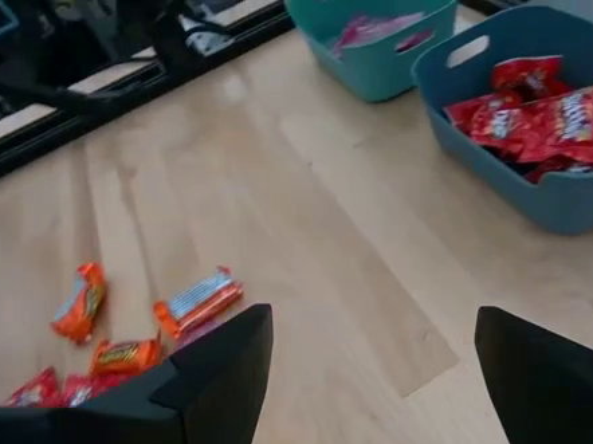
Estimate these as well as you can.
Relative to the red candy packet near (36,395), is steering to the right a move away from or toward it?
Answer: away from
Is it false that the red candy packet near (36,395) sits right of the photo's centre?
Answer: yes
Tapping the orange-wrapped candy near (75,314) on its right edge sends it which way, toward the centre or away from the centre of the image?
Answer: away from the centre
